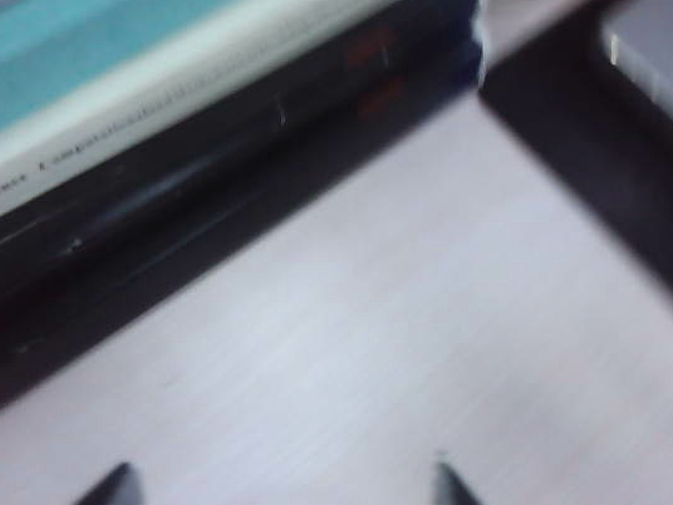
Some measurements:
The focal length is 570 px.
Q1. 0.11 m: is the spot at pixel 88,221 farther than that from the camera? Yes or no?
A1. Yes.

Q2. distance from camera to the spot at pixel 391,265?
A2. The distance from the camera to the spot at pixel 391,265 is 0.232 m.

Q3. Next: depth of the spot at pixel 610,460 minus depth of the spot at pixel 160,103.
A3. How much farther the spot at pixel 610,460 is than the spot at pixel 160,103 from the camera: 0.033 m.

Q4. From the camera's viewpoint, is the spot at pixel 640,212 closer in than the spot at pixel 388,420? Yes or no?
A4. No.

Q5. From where this photo was taken, how far away is the spot at pixel 386,290?
A5. The spot at pixel 386,290 lies at roughly 0.228 m from the camera.

Q6. From the spot at pixel 88,221, how far is the spot at pixel 386,290?
A6. As the crow flies, the spot at pixel 88,221 to the spot at pixel 386,290 is 0.112 m.

Q7. Quick check: how far is the spot at pixel 391,265 from the spot at pixel 610,460?
A7. Between the spot at pixel 391,265 and the spot at pixel 610,460, the distance is 0.111 m.

